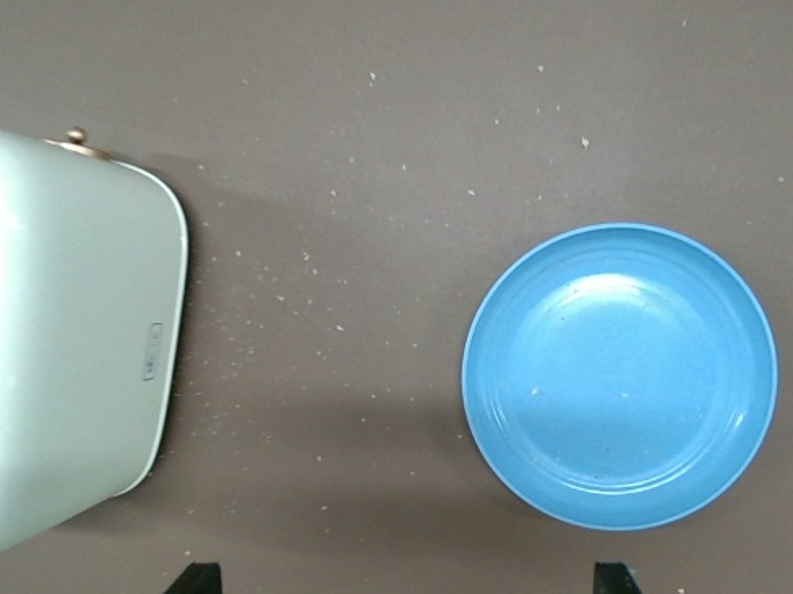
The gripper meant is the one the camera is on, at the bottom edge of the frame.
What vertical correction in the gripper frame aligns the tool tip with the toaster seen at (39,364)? Up: 1.5 in.
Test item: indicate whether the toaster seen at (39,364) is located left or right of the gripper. Left.
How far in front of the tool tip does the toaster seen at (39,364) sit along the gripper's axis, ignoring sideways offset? 5.6 in.
